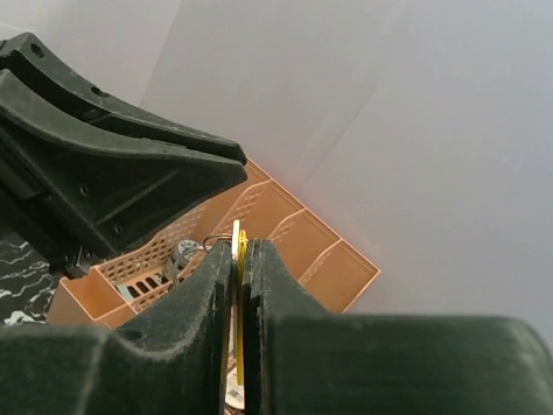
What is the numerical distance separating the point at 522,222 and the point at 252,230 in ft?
1.415

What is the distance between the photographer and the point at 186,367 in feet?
0.178

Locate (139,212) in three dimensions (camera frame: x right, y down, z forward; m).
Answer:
(-0.071, 0.003, 0.238)

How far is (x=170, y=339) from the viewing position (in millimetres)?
71

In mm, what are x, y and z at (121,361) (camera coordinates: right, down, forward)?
(-14, 14, 41)

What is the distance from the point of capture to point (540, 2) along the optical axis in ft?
1.935

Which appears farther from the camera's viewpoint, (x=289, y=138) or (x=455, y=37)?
(x=289, y=138)

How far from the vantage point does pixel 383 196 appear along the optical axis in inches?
29.36

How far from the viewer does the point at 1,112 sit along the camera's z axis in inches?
6.79

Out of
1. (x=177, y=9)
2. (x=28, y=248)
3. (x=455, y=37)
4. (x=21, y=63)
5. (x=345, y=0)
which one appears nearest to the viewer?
(x=21, y=63)

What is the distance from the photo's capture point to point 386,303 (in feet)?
2.533

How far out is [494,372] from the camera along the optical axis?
3.3cm

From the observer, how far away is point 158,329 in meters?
0.078

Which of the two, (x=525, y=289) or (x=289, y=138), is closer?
(x=525, y=289)

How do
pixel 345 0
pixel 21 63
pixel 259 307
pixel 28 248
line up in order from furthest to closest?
pixel 28 248 > pixel 345 0 > pixel 21 63 > pixel 259 307

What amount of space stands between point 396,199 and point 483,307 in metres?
0.205

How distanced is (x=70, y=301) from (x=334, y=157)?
46.7 centimetres

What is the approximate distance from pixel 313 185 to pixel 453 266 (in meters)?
0.262

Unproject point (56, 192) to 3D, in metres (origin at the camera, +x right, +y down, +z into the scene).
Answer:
(-0.099, -0.007, 0.203)

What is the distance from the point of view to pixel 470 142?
66.4cm

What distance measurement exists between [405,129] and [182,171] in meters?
0.551

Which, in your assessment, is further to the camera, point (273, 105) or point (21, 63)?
point (273, 105)

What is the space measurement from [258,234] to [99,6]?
1.567ft
